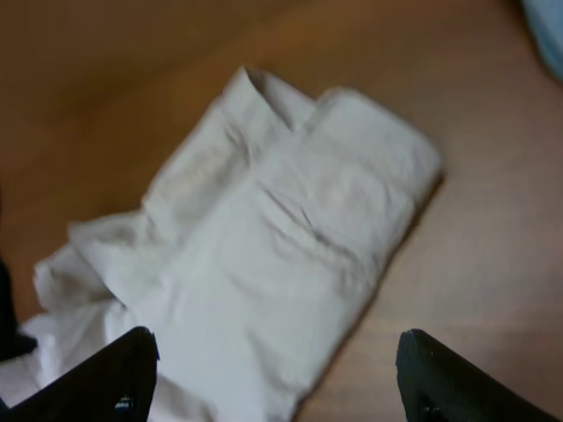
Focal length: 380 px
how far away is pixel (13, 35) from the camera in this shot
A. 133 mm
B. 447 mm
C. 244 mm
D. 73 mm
B. 447 mm

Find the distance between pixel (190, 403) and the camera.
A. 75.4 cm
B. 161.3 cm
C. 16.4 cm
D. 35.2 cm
D. 35.2 cm

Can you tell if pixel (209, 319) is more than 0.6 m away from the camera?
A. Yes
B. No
B. No

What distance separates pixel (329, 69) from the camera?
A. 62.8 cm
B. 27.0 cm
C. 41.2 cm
C. 41.2 cm

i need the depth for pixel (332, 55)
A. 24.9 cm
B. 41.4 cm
B. 41.4 cm

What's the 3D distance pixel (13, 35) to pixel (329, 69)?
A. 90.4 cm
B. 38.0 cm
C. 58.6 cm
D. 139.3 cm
B. 38.0 cm

